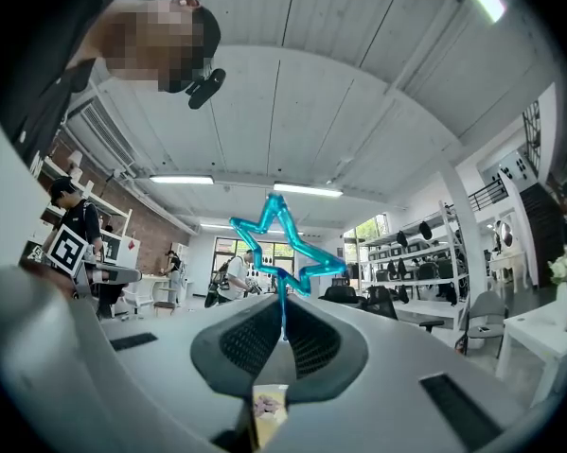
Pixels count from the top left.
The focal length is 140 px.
farther from lens, the surface at (167, 217) or the surface at (385, 278) ... the surface at (167, 217)
the surface at (409, 171) depth (from camera) ... 2.01 meters
the surface at (195, 277) depth from viewpoint ... 4.90 meters
